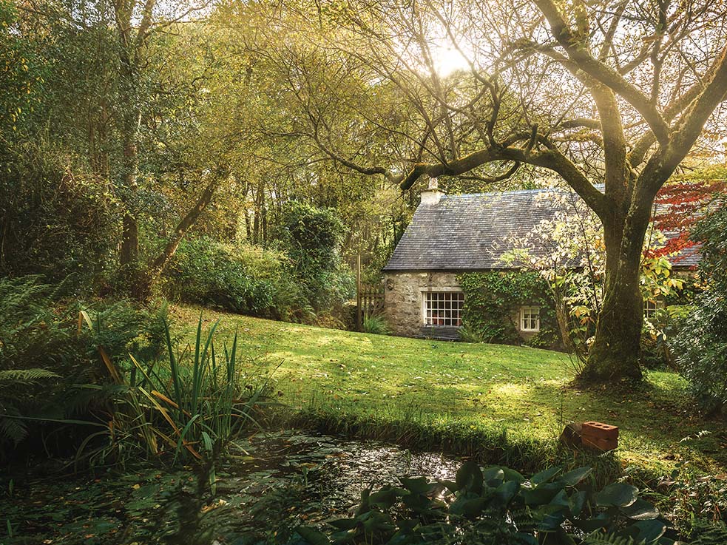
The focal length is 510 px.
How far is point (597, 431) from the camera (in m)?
3.912
